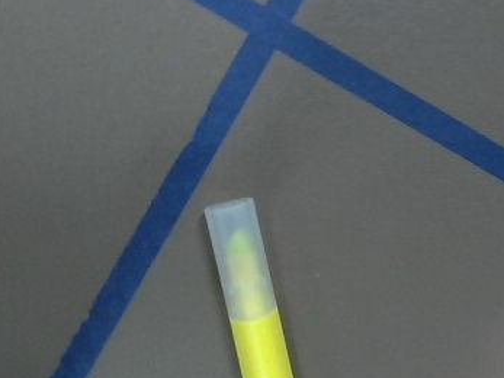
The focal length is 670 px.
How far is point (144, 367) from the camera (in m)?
0.215
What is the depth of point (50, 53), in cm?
20.9
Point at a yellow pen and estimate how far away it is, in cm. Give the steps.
Location: (263, 371)
Endpoints: (236, 353), (285, 341)
Size in pixels = √((285 - 236)² + (353 - 341)²) = 50 px
Real size ≈ 1.6 cm
Depth = focal length · real size / size in pixels = 670 · 1.6 / 50 = 21.4 cm
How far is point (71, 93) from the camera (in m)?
0.210
